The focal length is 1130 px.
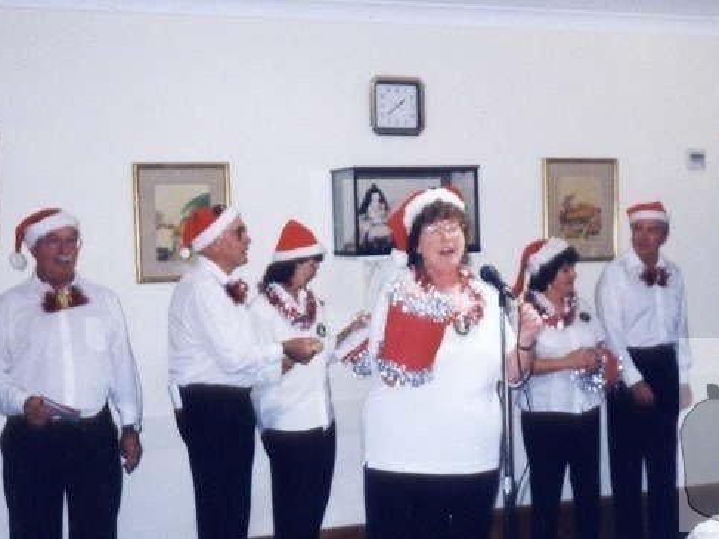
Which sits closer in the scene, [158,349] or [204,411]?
[204,411]

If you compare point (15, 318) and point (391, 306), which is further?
point (15, 318)

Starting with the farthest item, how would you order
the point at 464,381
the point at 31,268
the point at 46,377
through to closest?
1. the point at 31,268
2. the point at 46,377
3. the point at 464,381

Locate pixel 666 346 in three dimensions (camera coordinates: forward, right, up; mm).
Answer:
(4959, 1346, -336)

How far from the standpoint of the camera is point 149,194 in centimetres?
490

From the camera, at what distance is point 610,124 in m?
5.66

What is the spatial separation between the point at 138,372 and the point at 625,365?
2051mm

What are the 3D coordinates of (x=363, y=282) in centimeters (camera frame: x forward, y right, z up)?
(521, 2, -6)

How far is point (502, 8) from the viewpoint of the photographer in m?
5.40

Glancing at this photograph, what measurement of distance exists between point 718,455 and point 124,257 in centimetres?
306

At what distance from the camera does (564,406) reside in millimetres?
4436

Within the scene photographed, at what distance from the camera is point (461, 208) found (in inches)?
129

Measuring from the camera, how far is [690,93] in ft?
19.1

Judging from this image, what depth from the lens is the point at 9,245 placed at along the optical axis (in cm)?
472

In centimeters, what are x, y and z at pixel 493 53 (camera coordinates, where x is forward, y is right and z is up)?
(546, 65, 104)

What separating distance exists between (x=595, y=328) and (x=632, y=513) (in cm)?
81

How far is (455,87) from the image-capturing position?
5386 millimetres

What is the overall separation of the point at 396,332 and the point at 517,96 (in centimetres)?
268

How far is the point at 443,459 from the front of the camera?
3.07 metres

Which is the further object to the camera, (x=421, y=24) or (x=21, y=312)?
(x=421, y=24)

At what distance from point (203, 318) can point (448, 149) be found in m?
1.73

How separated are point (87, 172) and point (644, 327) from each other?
2.49 meters

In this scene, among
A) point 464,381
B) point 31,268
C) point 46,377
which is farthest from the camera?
point 31,268
